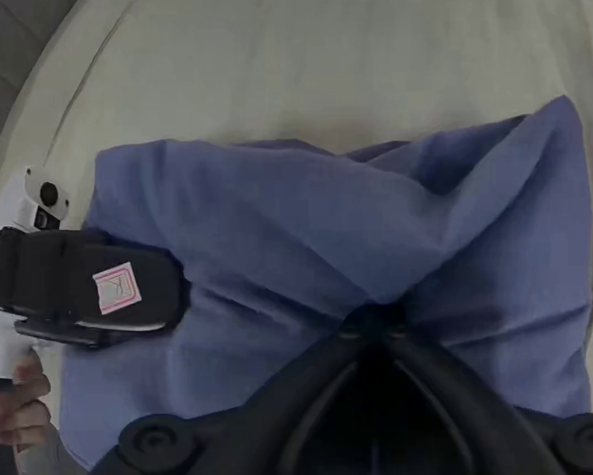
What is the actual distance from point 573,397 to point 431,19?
7.63 inches

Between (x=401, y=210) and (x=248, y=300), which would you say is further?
(x=248, y=300)

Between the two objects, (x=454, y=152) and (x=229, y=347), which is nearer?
(x=454, y=152)

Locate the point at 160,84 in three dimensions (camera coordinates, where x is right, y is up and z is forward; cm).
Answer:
(-11.3, 11.2, 21.8)

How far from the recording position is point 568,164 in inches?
3.11

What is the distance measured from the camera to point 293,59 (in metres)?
0.165

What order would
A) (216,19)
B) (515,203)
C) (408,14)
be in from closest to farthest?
(515,203) → (408,14) → (216,19)

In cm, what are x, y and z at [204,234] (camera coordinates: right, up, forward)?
(-3.7, 0.0, 12.5)

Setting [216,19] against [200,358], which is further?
[216,19]

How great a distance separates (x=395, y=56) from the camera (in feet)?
0.451

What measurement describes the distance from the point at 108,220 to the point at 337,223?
11.5 cm

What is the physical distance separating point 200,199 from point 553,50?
0.597 ft

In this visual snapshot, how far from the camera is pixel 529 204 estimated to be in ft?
0.276

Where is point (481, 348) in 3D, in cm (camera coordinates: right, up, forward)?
(5.8, -4.0, 8.9)

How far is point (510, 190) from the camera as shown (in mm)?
85

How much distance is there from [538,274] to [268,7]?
233 millimetres

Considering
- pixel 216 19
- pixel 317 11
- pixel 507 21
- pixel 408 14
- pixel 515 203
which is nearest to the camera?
pixel 515 203

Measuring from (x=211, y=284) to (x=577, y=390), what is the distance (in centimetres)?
14.7

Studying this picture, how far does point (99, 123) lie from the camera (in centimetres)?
25.0

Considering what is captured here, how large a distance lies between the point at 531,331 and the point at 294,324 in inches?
3.36

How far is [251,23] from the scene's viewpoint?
0.192 m

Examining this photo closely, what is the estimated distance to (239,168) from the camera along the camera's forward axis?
0.372 ft

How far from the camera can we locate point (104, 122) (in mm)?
245
